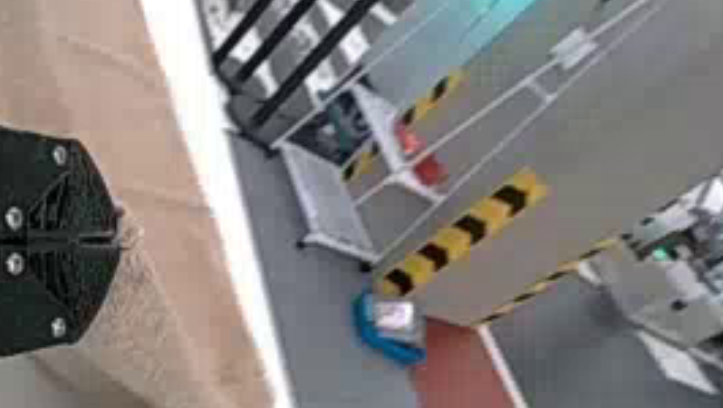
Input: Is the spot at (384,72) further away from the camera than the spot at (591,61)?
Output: Yes.
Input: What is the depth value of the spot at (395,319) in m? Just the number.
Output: 2.24
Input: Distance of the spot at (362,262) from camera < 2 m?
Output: No.
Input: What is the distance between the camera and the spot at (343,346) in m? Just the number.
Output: 2.08
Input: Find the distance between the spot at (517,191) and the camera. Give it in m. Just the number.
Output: 2.24
